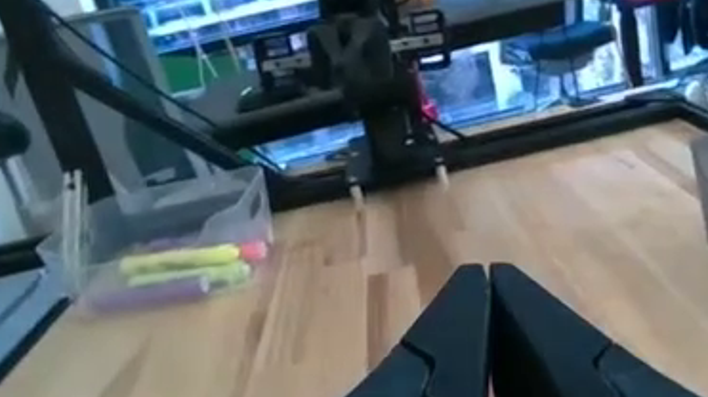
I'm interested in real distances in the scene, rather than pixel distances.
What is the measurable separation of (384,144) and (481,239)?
0.749 ft

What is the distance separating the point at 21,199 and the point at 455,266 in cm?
190.0

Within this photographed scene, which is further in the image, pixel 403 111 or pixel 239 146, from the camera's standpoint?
pixel 239 146

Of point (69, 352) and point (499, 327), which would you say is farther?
point (69, 352)

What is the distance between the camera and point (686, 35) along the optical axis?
9.617 feet

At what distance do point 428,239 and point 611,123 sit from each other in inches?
12.88

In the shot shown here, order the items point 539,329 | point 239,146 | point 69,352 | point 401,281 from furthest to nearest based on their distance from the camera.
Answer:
point 239,146 → point 69,352 → point 401,281 → point 539,329

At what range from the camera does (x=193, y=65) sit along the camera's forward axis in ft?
10.889

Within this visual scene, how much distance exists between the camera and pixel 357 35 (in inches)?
21.76

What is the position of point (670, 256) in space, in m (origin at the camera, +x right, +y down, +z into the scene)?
(0.249, 0.046, 0.458)

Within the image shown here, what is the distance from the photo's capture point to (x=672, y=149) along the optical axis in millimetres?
654

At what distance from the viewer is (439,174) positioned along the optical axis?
29.44 inches

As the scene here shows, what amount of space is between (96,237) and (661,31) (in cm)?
297.5

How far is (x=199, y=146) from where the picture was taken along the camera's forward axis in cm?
76.1

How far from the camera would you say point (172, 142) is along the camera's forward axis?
766 millimetres

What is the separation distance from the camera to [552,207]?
600 millimetres

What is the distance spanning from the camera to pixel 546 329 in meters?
0.075

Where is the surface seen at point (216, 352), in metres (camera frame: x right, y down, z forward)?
(-0.108, 0.123, 0.517)

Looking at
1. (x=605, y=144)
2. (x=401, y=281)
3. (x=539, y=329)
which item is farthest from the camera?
(x=605, y=144)

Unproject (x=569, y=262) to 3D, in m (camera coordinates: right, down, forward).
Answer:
(0.179, 0.053, 0.494)

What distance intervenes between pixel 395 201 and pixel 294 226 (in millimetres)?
121

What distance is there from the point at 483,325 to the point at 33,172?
7.235 feet

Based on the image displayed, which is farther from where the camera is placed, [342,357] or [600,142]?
[600,142]
